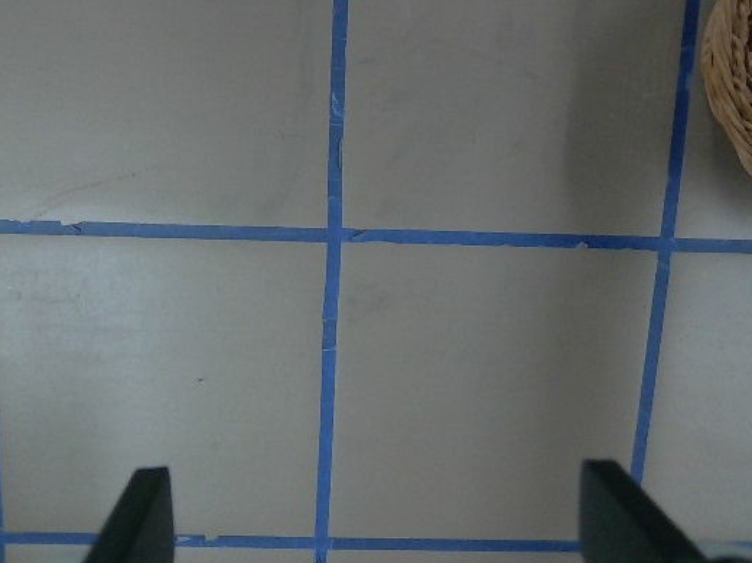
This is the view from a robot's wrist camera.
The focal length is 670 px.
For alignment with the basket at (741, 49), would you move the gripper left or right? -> right
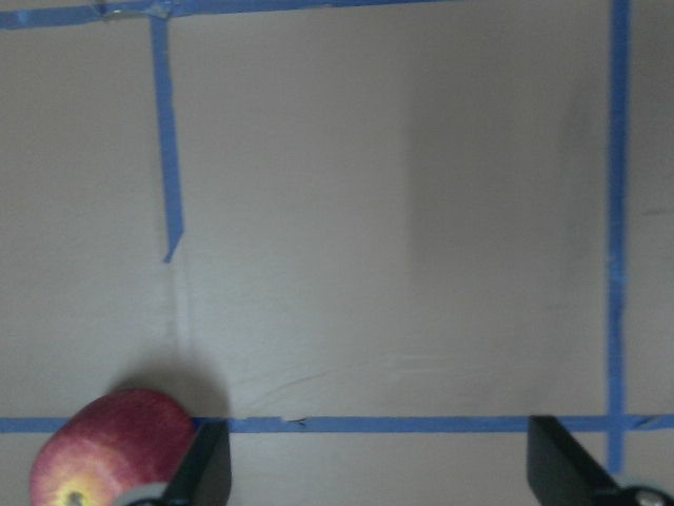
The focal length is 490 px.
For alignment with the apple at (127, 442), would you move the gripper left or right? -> left
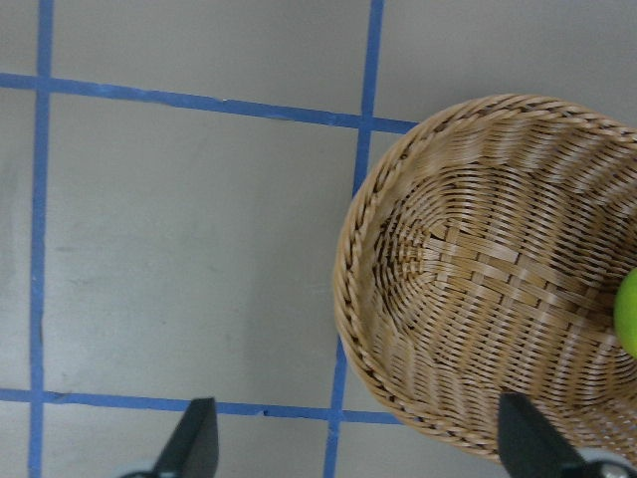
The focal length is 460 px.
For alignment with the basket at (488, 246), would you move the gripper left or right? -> right
